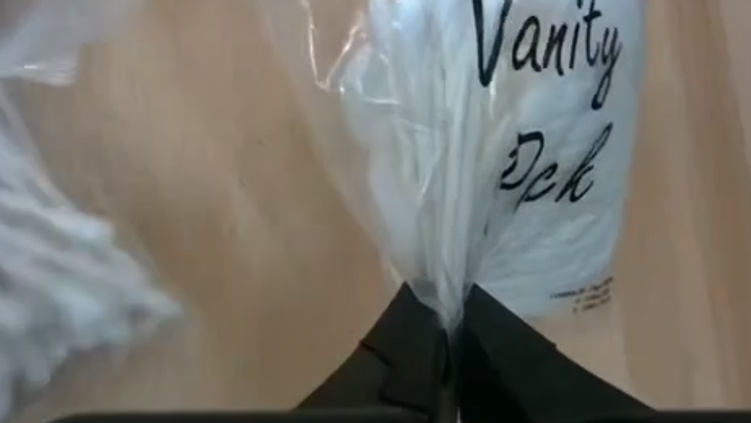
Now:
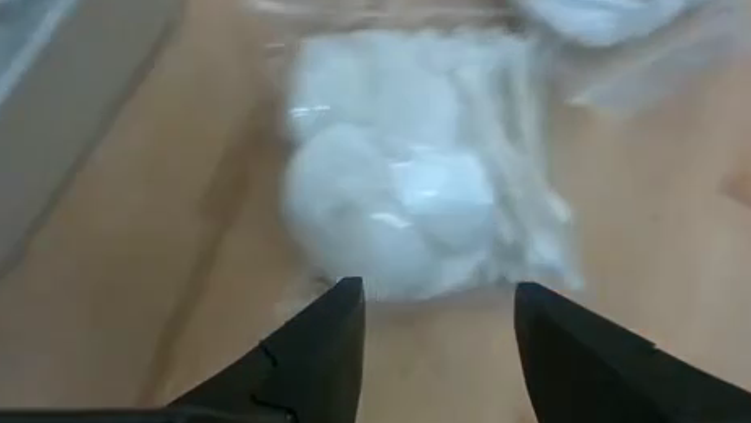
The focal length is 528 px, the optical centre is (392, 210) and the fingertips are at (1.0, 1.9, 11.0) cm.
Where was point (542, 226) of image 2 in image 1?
[67, 270]
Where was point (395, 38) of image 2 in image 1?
out of view
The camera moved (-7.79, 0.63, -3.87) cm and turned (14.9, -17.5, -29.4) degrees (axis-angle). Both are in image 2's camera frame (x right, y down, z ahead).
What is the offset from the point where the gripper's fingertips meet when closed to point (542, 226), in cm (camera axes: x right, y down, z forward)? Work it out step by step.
Same point in image 1: (67, 270)
Lens distortion: small
Corrected for the turn = (67, 270) rotated by (-14.9, 17.5, 29.4) degrees = (227, 277)
Disparity in x = 227 − 542 = -315 px
Pixels from centre = 227 − 392 = -165 px
Depth = (focal length × move right − pixels from centre × move ahead) ÷ disparity = (528 × (-7.79) − (-165) × (-3.87)) ÷ (-315) = (-4113.12 − 638.55) ÷ (-315) = -4751.67 ÷ (-315) = 15.1 cm
Right of the camera = (x − centre x) × depth ÷ focal length = (542 − 392) × 15.1 ÷ 528 = 4.3 cm
Down from the camera = (y − centre y) × depth ÷ focal length = (226 − 210) × 15.1 ÷ 528 = 0.5 cm
Offset = (right, down, depth) − fingertips = (4.3, 0.5, 15.1) − (1.0, 1.9, 11.0) = (3.3, -1.4, 4.1) cm
Between the fingers? no
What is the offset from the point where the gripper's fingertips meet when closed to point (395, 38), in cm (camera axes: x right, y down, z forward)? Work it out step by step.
Same point in image 1: out of view, so can't triangulate
Depth by eye ≈ 15.9 cm
Right of the camera = (x − centre x) × depth ÷ focal length = (395 − 392) × 15.9 ÷ 528 = 0.1 cm
Down from the camera = (y − centre y) × depth ÷ focal length = (38 − 210) × 15.9 ÷ 528 = -5.2 cm
Offset = (right, down, depth) − fingertips = (0.1, -5.2, 15.9) − (1.0, 1.9, 11.0) = (-0.9, -7.1, 4.9) cm
Between the fingers? no
